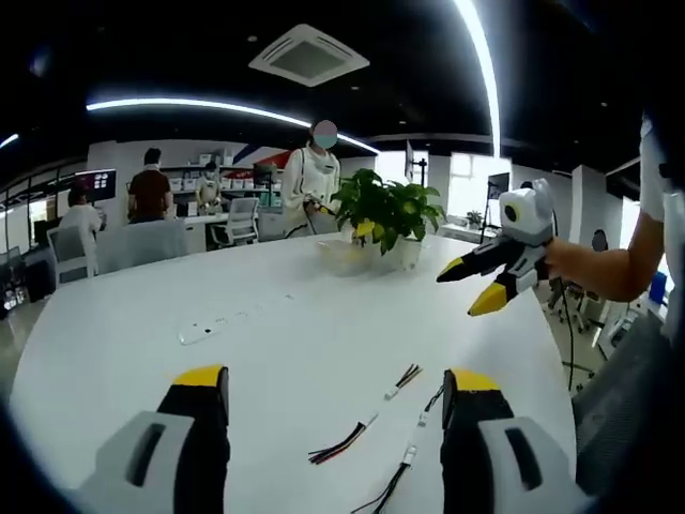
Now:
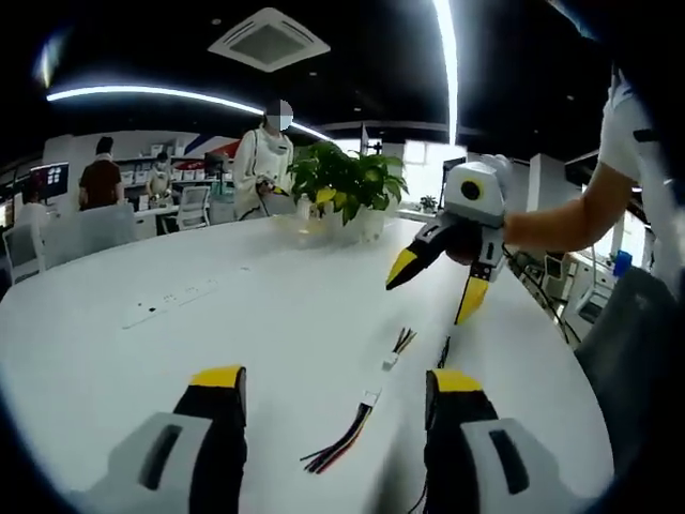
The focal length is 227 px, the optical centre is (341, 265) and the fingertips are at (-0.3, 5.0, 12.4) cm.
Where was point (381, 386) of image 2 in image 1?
[378, 412]
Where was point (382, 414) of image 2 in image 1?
[374, 435]
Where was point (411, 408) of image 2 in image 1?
[396, 435]
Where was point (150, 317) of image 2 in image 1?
[205, 337]
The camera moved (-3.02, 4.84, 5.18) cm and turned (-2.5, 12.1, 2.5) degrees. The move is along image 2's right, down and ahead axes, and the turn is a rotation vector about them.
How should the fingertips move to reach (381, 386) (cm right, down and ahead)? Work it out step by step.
Same point in image 1: (378, 412)
Lens distortion: too large to triangulate
Depth: about 17.5 cm
Right of the camera: about 3.6 cm
Down from the camera: about 10.6 cm
From the fingertips = (right, down, depth) - fingertips = (3.6, 10.6, 17.5) - (-0.3, 5.0, 12.4) = (3.9, 5.6, 5.1) cm
If I closed now, would that point be between the fingertips? no
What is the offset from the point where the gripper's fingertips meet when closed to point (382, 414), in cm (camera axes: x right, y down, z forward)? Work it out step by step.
Same point in image 1: (374, 435)
Lens distortion: too large to triangulate
Depth: about 14.4 cm
Right of the camera: about 3.2 cm
Down from the camera: about 11.5 cm
From the fingertips = (right, down, depth) - fingertips = (3.2, 11.5, 14.4) - (-0.3, 5.0, 12.4) = (3.5, 6.5, 2.0) cm
If I closed now, would that point be between the fingertips? no
